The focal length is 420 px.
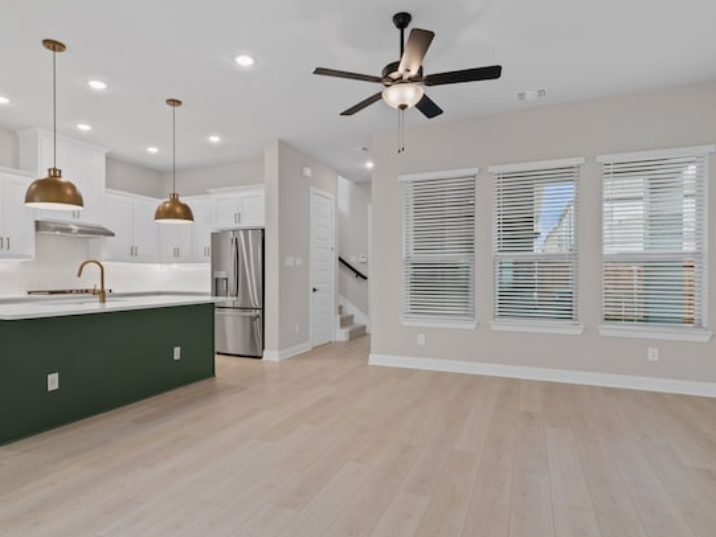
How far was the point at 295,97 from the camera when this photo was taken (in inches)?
169

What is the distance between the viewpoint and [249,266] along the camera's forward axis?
5.92 metres

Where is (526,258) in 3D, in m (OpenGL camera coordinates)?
(1.87, 0.11, -4.83)

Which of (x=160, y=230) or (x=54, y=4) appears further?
(x=160, y=230)

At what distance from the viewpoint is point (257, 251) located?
5.88 m

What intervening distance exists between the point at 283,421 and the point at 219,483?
1.04m

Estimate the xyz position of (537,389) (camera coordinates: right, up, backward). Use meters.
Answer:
(1.82, -1.23, -4.39)

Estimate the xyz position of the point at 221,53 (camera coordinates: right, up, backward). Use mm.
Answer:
(-1132, 1777, -3419)

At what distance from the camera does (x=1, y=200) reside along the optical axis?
15.3 ft

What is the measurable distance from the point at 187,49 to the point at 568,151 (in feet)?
12.8

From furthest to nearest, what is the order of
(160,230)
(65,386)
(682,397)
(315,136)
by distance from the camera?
(160,230) → (315,136) → (682,397) → (65,386)

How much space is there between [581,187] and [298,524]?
14.0ft

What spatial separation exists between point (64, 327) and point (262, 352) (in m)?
2.84

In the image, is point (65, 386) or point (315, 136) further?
point (315, 136)

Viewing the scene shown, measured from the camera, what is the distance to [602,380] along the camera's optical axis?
14.9 feet

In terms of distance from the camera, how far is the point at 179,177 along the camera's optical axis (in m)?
7.28

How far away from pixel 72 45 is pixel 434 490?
13.5 ft

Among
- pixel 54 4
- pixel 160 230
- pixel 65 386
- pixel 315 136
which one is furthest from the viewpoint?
pixel 160 230

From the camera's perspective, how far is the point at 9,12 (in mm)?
2776

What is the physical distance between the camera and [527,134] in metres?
4.83

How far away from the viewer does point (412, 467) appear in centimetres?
262

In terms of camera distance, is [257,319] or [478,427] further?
[257,319]

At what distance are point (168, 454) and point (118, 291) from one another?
463 cm
